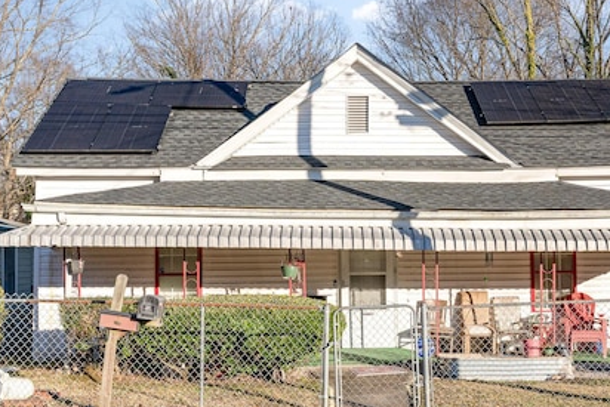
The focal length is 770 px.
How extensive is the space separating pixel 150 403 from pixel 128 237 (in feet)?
13.2

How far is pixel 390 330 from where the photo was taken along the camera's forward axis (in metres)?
14.2

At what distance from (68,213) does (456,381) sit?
22.5 ft

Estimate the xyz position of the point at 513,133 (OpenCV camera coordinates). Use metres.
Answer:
(4.49, -1.50, 16.46)

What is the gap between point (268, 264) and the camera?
1394cm

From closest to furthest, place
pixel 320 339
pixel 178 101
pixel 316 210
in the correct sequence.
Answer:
pixel 320 339
pixel 316 210
pixel 178 101

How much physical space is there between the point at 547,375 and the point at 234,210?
5593 mm

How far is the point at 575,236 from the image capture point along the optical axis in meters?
12.3

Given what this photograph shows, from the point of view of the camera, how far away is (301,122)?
15675mm

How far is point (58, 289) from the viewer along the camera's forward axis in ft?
46.2

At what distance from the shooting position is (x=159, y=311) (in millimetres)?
7944

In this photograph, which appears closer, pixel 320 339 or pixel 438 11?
pixel 320 339

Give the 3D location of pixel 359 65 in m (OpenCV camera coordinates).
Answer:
(1.11, -2.79, 15.80)

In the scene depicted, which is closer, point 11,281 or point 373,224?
point 373,224

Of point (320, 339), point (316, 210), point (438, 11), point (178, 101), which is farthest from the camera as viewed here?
point (438, 11)

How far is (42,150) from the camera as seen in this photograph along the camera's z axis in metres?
15.3

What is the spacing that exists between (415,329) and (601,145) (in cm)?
870

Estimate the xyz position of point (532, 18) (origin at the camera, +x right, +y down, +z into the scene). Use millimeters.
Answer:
(8982, -7317, 30296)

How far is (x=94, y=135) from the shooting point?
52.5 feet

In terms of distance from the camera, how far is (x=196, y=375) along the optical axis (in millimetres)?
10484

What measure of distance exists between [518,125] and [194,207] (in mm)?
7780

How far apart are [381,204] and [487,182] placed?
9.91 ft

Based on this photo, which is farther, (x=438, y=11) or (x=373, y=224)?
(x=438, y=11)
